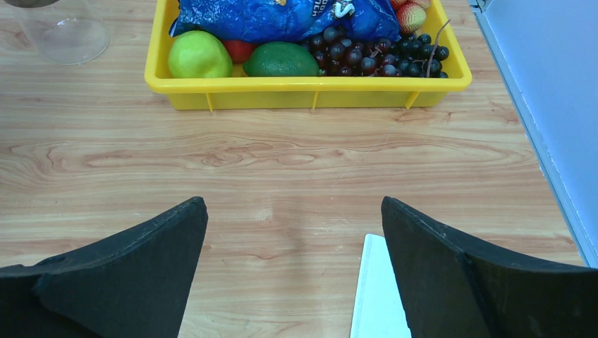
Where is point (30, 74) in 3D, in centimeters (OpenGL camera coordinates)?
(-33.2, 11.6, -37.5)

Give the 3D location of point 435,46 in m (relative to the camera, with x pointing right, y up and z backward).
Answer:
(0.173, 0.149, -0.372)

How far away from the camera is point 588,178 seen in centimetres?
39.0

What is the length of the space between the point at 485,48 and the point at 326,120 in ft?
0.987

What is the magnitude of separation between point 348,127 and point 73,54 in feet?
1.182

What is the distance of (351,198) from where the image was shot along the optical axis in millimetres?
342

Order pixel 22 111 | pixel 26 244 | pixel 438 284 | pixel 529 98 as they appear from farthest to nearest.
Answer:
1. pixel 529 98
2. pixel 22 111
3. pixel 26 244
4. pixel 438 284

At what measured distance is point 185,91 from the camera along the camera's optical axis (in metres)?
0.322

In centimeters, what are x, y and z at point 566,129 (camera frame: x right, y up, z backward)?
(38.1, 5.3, -42.2)

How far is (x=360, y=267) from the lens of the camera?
1.014 feet

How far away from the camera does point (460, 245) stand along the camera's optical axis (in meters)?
0.084

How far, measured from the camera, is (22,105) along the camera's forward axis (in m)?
0.356

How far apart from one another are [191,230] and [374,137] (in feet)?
0.983

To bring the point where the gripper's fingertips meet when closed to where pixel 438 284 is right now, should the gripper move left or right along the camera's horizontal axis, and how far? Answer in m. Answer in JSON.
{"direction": "right", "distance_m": 0.048}

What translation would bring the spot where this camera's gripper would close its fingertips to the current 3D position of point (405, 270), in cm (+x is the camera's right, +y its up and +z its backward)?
(4.8, -2.2, 3.3)

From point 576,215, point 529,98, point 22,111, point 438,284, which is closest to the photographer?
point 438,284

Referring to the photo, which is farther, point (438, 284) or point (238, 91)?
point (238, 91)

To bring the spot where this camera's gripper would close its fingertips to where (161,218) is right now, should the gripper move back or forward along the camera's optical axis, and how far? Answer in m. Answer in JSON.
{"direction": "back", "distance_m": 0.039}

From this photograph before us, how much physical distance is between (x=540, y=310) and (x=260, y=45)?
0.363m

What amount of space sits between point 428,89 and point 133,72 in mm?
369

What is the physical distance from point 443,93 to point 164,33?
344 millimetres

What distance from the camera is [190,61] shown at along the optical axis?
32.4 cm

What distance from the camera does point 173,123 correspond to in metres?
0.364

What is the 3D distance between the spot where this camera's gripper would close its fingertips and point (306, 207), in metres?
0.186

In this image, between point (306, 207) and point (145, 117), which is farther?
point (145, 117)

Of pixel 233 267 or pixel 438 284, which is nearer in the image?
pixel 438 284

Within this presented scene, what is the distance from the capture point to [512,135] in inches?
15.83
